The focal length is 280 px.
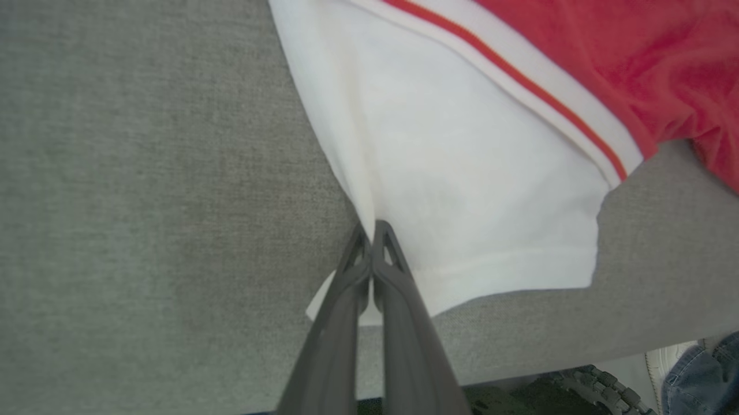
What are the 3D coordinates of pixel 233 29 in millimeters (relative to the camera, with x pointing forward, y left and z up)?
(83, 40, 51)

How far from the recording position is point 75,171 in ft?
0.251

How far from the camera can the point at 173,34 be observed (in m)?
0.079

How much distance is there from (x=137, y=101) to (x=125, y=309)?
0.062 m

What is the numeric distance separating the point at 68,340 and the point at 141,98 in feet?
0.249

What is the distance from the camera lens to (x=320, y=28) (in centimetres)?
8.4

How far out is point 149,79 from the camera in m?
0.079

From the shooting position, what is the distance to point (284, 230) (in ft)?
0.305

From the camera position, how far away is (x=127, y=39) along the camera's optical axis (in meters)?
0.076

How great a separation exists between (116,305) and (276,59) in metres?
0.089

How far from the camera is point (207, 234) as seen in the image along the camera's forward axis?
0.088 m

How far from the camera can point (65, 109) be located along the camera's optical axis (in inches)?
2.91

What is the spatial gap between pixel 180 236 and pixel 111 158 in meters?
0.029

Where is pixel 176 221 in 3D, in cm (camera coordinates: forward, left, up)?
(8.5, 5.7, -0.7)

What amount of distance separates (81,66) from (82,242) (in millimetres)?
50

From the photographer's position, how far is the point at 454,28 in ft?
0.309

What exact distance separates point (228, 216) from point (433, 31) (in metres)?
0.091

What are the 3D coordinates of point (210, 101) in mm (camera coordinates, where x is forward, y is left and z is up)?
(84, 47, 29)
